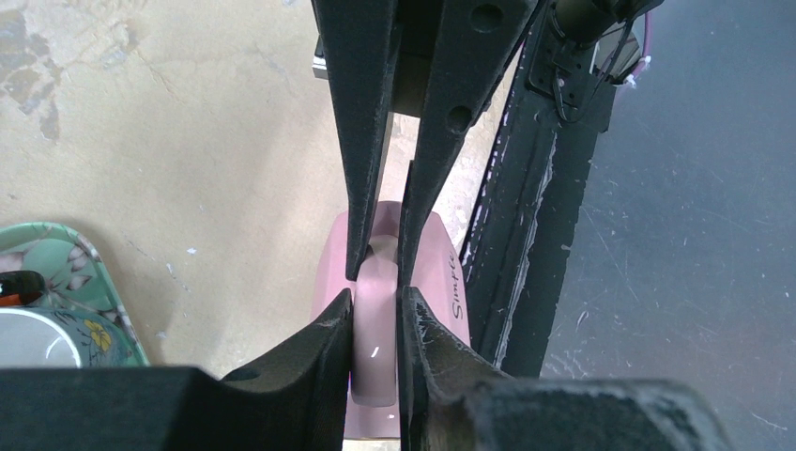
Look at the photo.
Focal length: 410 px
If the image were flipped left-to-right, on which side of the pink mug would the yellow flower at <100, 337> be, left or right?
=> right
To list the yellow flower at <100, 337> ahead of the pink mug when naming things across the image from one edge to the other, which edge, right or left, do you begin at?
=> left
